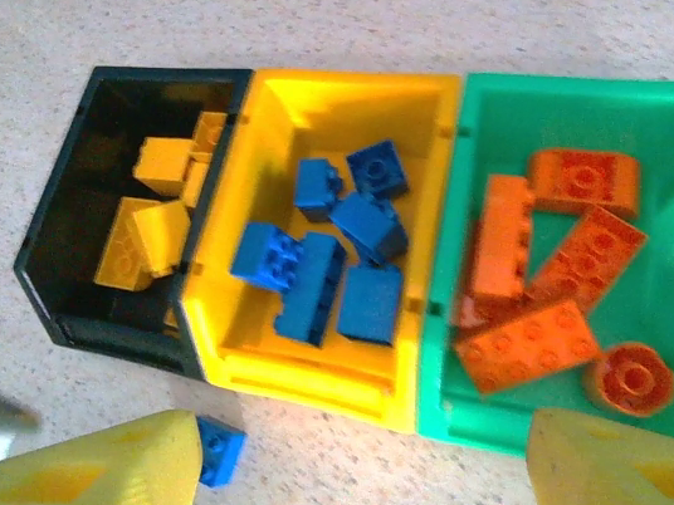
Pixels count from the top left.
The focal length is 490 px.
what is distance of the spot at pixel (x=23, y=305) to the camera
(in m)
I'd say 0.384 m.
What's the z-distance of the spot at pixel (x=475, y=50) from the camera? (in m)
I'd say 0.341 m.
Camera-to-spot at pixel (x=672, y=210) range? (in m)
0.243 m.
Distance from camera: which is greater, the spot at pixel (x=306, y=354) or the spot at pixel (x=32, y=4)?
It would be the spot at pixel (x=32, y=4).
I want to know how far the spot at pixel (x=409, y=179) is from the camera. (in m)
Around 0.317 m.
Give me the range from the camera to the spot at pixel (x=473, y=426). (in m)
Approximately 0.231 m.
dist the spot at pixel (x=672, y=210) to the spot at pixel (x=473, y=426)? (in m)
It comes to 0.149 m.
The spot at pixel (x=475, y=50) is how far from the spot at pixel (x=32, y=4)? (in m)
My estimate is 0.449 m.
